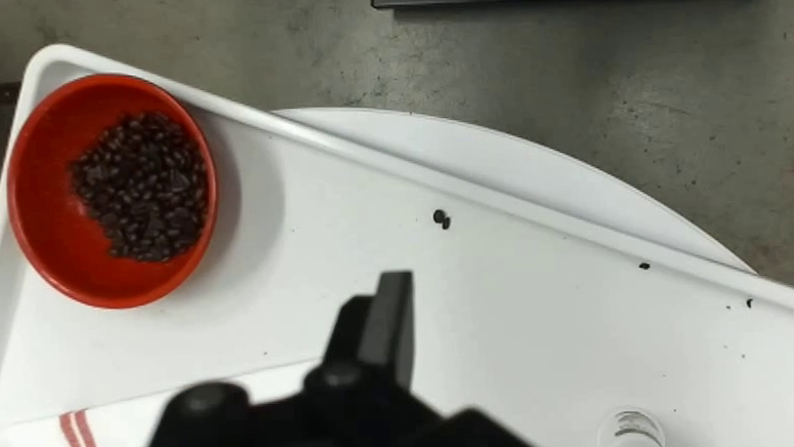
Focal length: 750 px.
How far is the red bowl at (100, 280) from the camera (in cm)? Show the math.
Actual size ~ 16.4 cm
Opposite edges: (112, 75), (112, 308)
Apparent size = 308 - 75 = 233 px
Depth = focal length * actual size / apparent size = 750 * 16.4 / 233 = 52.8 cm
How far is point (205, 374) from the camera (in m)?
0.577
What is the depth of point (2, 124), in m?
1.473
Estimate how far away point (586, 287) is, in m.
0.515
